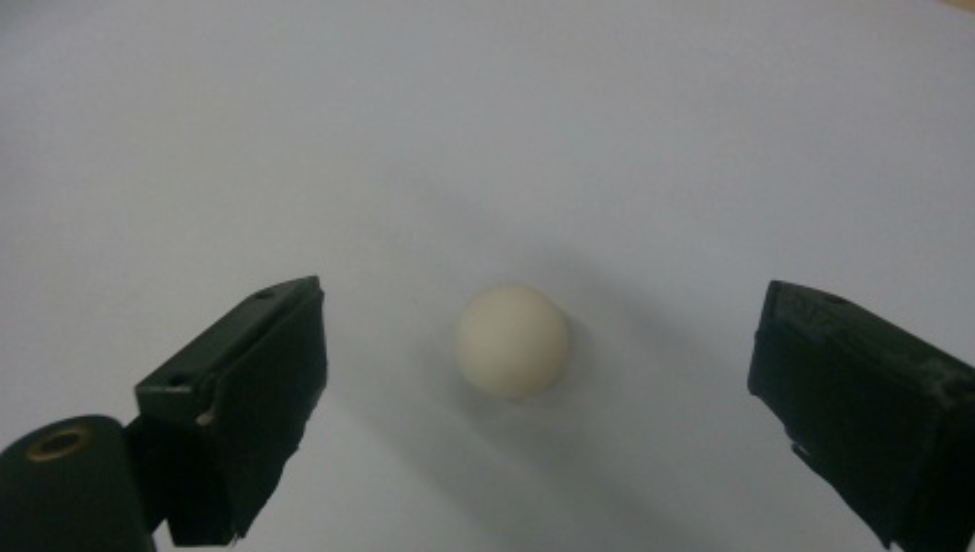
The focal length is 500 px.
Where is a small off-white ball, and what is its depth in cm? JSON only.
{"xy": [513, 327], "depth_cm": 15.9}
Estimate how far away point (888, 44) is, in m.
0.257
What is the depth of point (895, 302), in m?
0.197
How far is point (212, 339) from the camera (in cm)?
7.1
